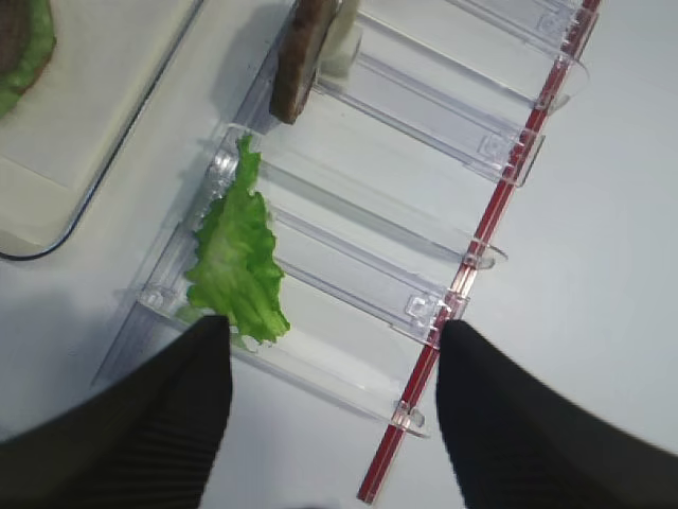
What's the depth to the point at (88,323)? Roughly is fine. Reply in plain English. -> I'd estimate 31 centimeters.
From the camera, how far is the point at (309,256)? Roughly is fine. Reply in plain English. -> Its depth is about 33 centimeters.
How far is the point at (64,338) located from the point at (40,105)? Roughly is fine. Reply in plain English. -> Around 14 centimeters.
